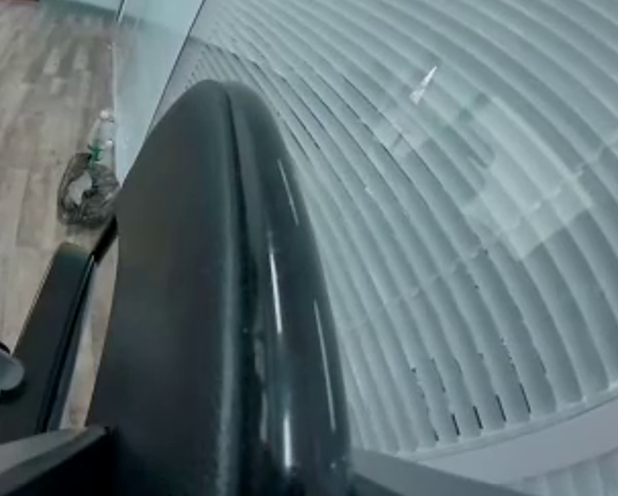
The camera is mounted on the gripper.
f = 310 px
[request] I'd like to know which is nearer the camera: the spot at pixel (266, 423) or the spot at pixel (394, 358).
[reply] The spot at pixel (266, 423)
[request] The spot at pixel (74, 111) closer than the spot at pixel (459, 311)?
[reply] No
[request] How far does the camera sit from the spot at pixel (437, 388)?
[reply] About 29 centimetres
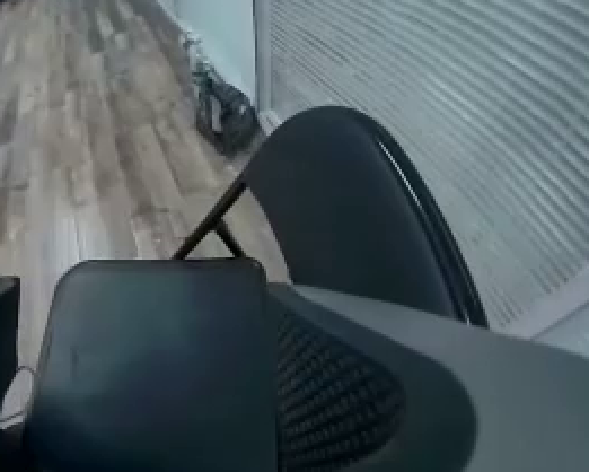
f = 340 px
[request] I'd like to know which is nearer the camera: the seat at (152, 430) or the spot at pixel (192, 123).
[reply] The seat at (152, 430)
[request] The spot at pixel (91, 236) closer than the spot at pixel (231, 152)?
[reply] Yes
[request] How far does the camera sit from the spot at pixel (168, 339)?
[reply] About 55 centimetres
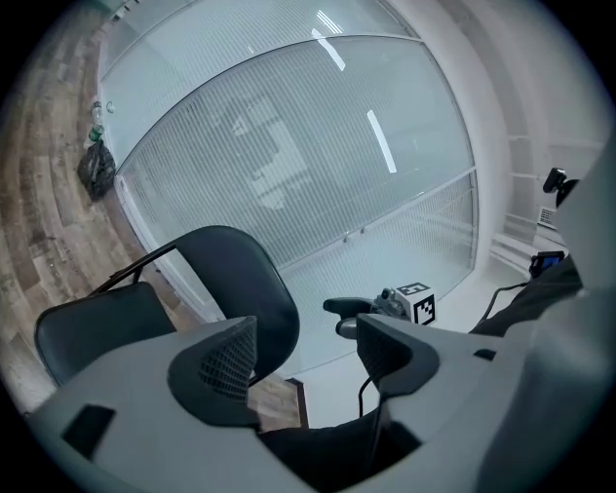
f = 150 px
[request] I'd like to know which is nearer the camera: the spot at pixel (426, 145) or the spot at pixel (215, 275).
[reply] The spot at pixel (215, 275)
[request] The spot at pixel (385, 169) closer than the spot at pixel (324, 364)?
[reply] Yes
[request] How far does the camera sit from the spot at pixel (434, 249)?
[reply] About 87 centimetres
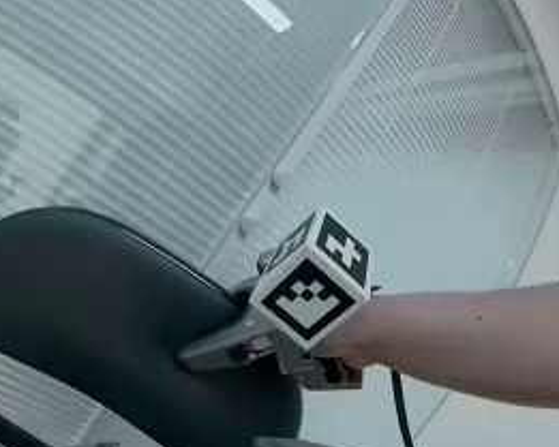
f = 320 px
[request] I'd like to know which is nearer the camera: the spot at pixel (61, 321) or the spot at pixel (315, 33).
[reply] The spot at pixel (61, 321)
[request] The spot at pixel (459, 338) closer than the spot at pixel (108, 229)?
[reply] Yes
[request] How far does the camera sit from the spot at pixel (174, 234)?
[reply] About 54 centimetres
